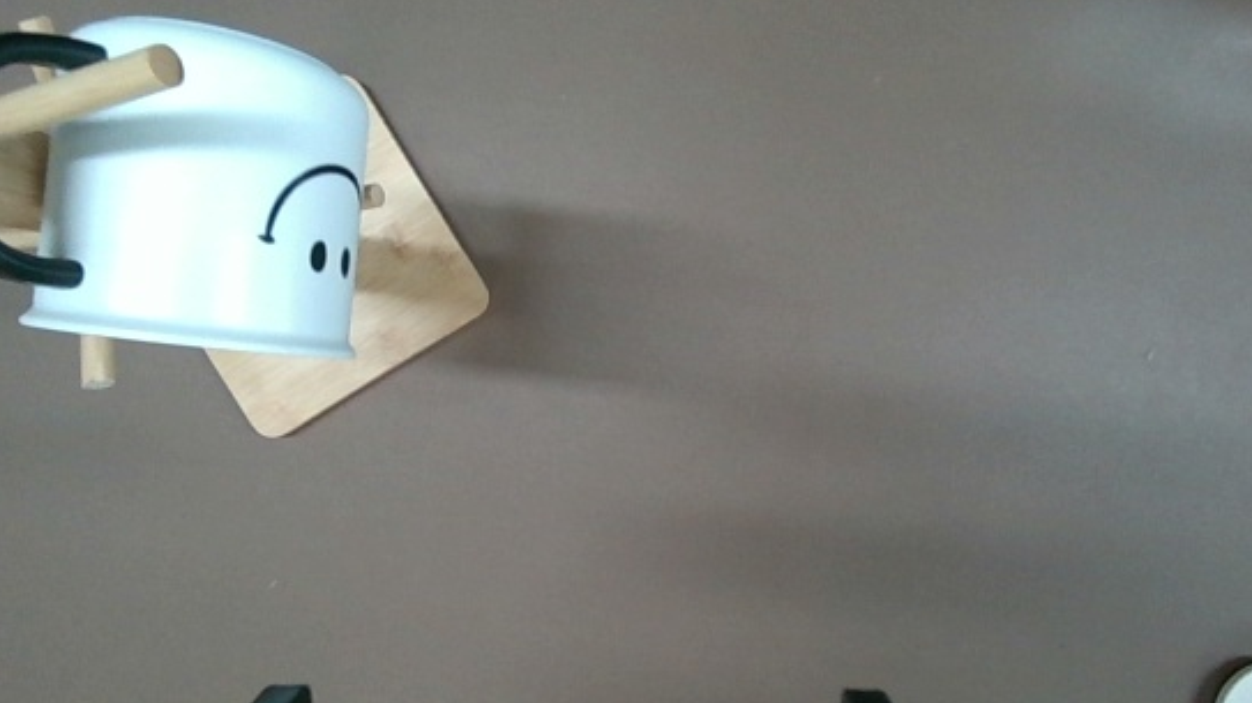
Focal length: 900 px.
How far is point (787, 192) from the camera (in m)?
0.53
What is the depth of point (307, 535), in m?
0.54
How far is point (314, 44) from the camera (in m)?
0.52
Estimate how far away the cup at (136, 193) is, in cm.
24.1
